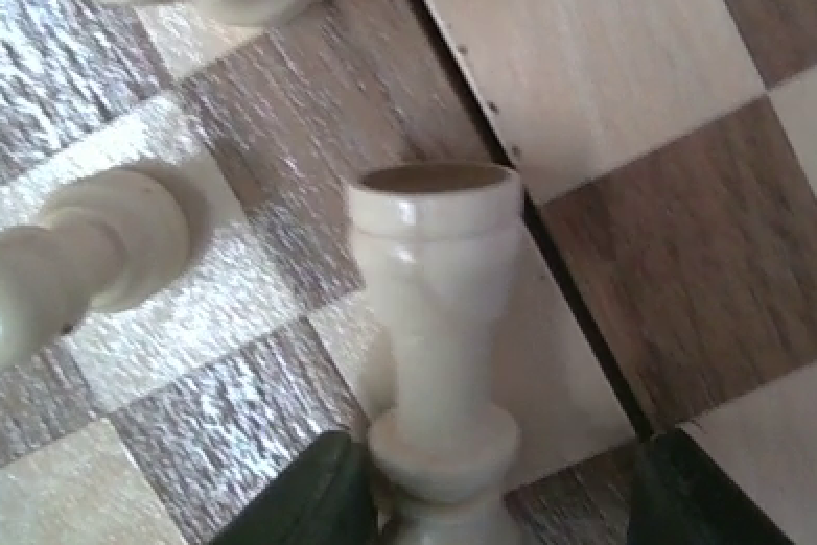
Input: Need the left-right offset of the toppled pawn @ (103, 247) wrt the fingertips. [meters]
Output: Estimate: 0.041 m to the left.
